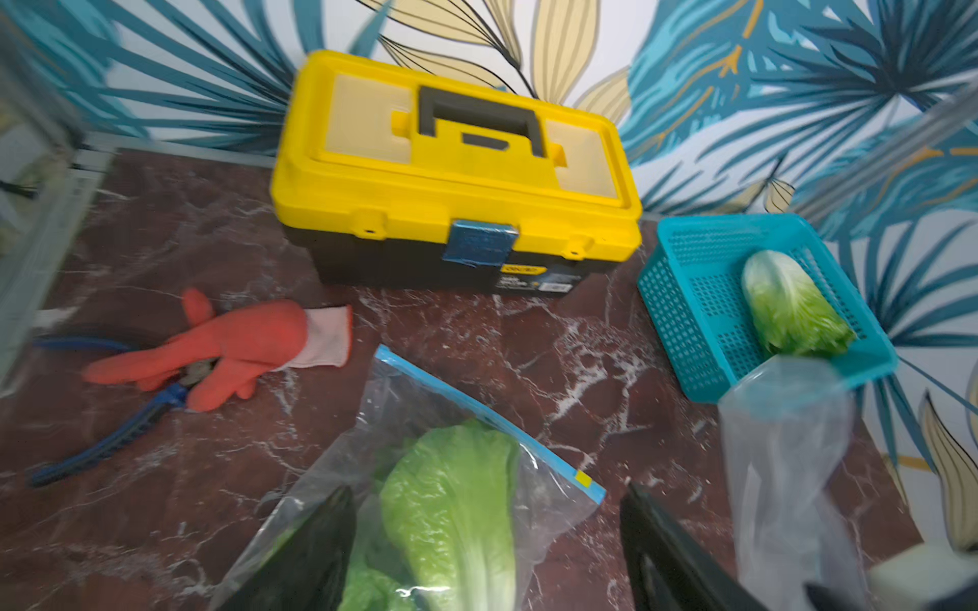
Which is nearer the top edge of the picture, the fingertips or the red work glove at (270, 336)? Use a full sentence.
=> The red work glove at (270, 336) is closer to the top edge than the fingertips.
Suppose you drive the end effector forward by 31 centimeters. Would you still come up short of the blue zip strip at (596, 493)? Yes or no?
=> No.
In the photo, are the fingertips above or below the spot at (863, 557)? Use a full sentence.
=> The fingertips appear above the spot at (863, 557) in the photo.
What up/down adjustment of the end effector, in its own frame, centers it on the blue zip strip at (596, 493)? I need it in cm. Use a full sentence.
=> The gripper's vertical error to the blue zip strip at (596, 493), expressed in its own frame, is 20.8 centimeters down.
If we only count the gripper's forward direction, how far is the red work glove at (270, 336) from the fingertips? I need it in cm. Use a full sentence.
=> To be level with the red work glove at (270, 336), the gripper must still advance 23.5 centimeters.
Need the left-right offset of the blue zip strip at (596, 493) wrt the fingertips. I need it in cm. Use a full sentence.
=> In the left-right direction, the blue zip strip at (596, 493) is displaced from the claw by 10.2 centimeters to the right.
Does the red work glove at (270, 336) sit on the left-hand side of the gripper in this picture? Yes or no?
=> Yes.
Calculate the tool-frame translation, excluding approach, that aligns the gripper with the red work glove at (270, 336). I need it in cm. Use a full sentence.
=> Aligning the claw with the red work glove at (270, 336) in the gripper frame takes 22.1 centimeters to the left and 9.7 centimeters down.
